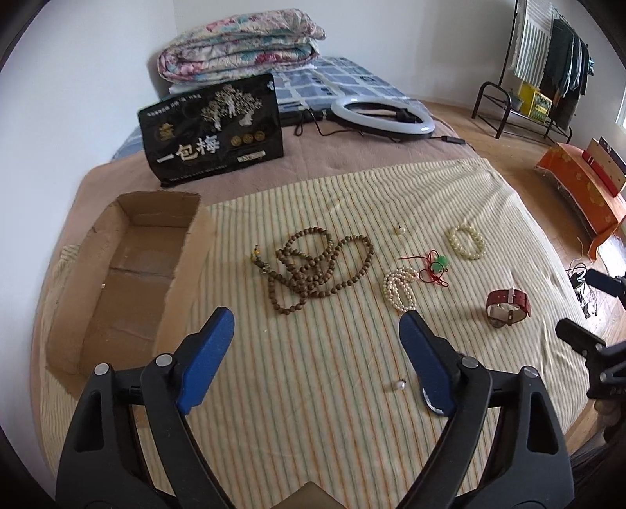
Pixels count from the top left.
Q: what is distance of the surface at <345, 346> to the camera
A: 217mm
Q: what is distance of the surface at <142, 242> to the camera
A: 278mm
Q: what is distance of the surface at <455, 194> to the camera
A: 344mm
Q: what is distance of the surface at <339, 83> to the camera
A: 747mm
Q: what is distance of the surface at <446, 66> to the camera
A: 1284mm
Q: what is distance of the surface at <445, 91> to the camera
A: 1474mm
